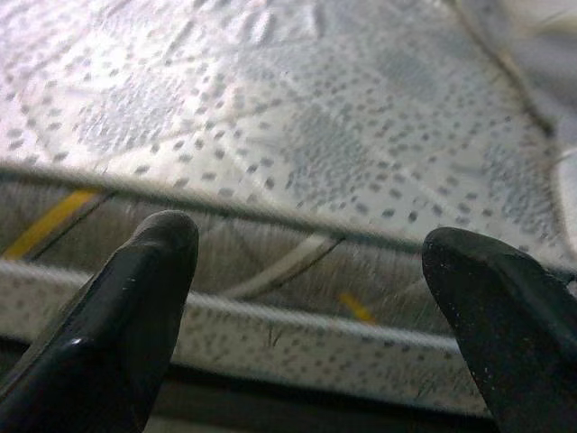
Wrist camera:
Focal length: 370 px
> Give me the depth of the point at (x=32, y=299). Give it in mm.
The point at (x=32, y=299) sits about 278 millimeters away.
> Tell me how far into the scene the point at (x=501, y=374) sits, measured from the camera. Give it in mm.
Maybe 69 millimeters.
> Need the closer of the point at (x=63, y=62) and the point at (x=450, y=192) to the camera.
The nearer one is the point at (x=450, y=192).
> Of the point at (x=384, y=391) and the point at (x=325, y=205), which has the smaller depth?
The point at (x=325, y=205) is closest.
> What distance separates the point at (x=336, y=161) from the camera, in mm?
It's about 264 millimeters away.
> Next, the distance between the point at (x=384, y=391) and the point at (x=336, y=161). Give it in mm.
216 millimeters or so.
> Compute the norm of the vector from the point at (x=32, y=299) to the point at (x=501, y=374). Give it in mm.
roughly 318 millimeters
